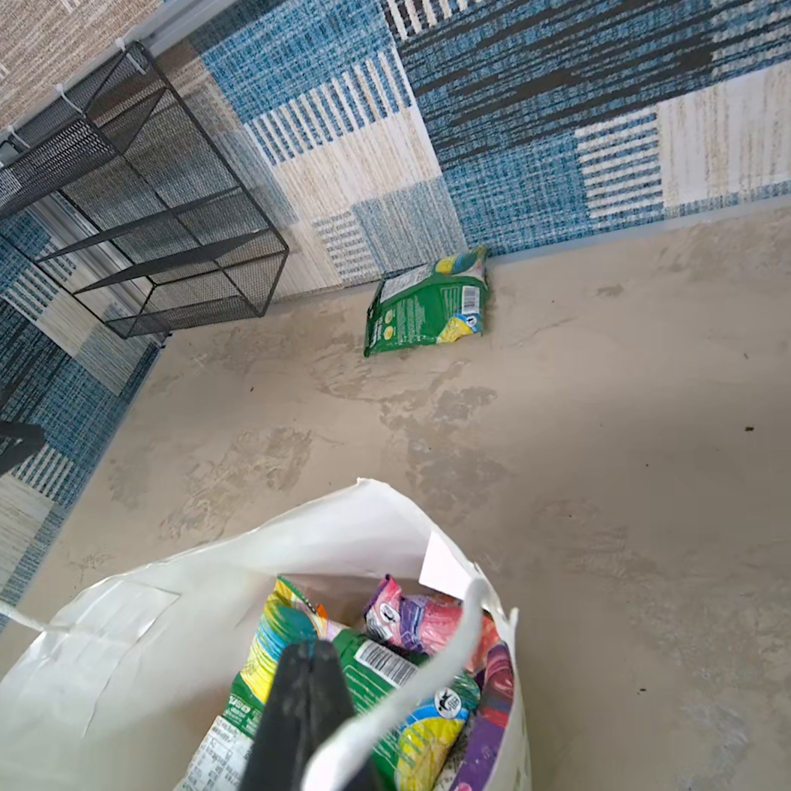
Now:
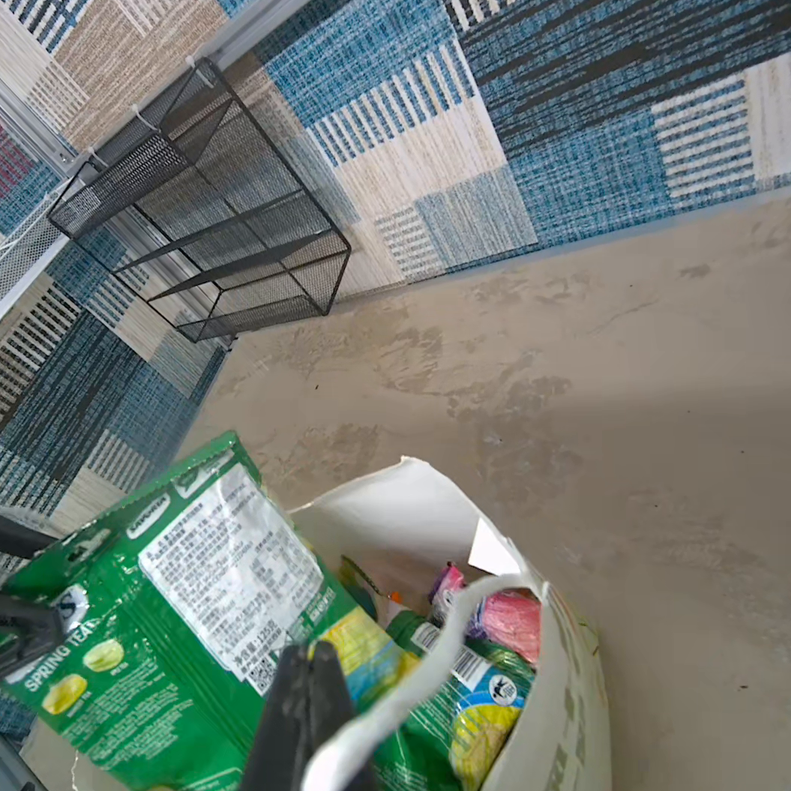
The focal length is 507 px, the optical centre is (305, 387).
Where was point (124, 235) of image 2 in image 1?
[48, 222]
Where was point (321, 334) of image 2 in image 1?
[257, 335]
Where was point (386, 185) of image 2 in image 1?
[325, 188]
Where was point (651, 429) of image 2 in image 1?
[568, 442]
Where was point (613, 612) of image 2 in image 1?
[529, 620]
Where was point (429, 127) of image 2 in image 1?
[367, 133]
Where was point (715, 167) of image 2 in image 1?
[630, 192]
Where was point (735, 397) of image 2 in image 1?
[641, 413]
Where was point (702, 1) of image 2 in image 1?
[621, 34]
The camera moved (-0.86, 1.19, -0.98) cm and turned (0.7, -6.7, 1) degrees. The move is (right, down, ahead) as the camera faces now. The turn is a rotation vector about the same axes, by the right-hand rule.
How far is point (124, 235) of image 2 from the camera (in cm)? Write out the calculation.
Match in image 1: (48, 222)
Lens distortion: small, but non-square pixels can throw off triangulation
Depth ≈ 92.1 cm
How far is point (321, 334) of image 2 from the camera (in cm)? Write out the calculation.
Match in image 1: (257, 335)
Lens distortion: small
Corrected for the turn = (257, 335) rotated by (-0.7, 6.7, -1) degrees = (316, 342)
Disparity in y = 342 − 334 = 8 px, too small to triangulate
Depth ≈ 82.8 cm
